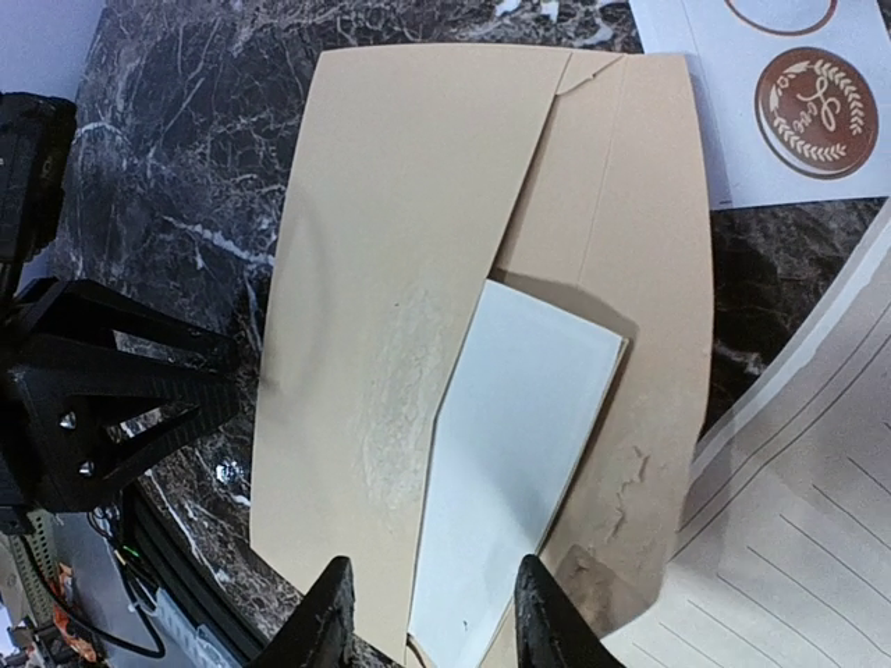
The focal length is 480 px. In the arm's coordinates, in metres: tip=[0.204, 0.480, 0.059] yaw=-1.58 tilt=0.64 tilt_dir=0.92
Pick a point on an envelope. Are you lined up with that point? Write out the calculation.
Envelope: at (536, 167)
Where the gripper would land, going straight down: (504, 510)
Error right in the picture ≈ 0.007 m
Error up in the picture ≈ 0.094 m
Picture right, in the arm's axes = (cos(yaw), sin(yaw)) = (cos(-1.58), sin(-1.58)) = (-0.009, -1.000)
Picture up, in the arm's axes = (-sin(yaw), cos(yaw)) = (1.000, -0.009)
Move = error right × picture right + error up × picture up = 0.007 × (-0.009, -1.000) + 0.094 × (1.000, -0.009) = (0.094, -0.008) m
New position = tip + move = (0.204, 0.480) + (0.094, -0.008) = (0.298, 0.472) m
Distance to move = √(0.094² + (-0.008)²) = 0.094 m
Lined up (within 0.02 m)? 0.094 ≥ 0.02, so no
